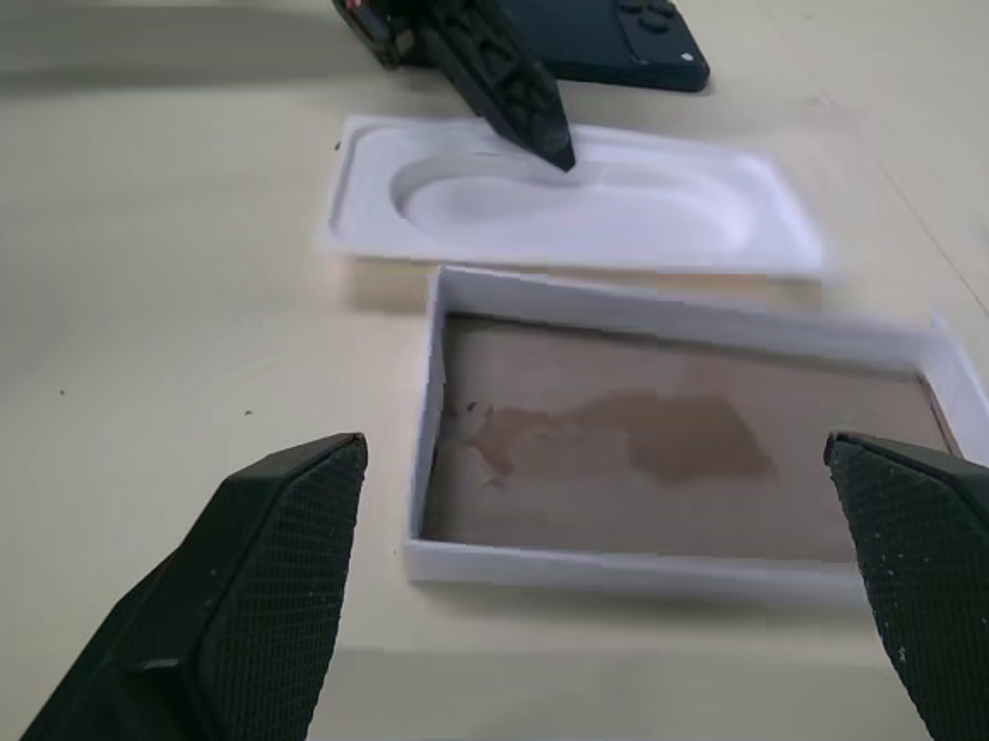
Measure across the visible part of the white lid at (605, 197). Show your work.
Actual size: about 19.7 cm
Opposite edges: (334, 185), (801, 206)
Size in pixels = sqrt((801 - 334)^2 + (206 - 185)^2) = 467 px
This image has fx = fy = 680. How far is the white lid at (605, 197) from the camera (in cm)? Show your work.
Depth = focal length * actual size / size in pixels = 680 * 19.7 / 467 = 28.7 cm
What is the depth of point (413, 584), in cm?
17.0
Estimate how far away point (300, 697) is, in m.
0.074
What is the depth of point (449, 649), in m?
0.159
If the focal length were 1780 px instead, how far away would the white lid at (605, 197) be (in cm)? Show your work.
Depth = focal length * actual size / size in pixels = 1780 * 19.7 / 467 = 75.1 cm
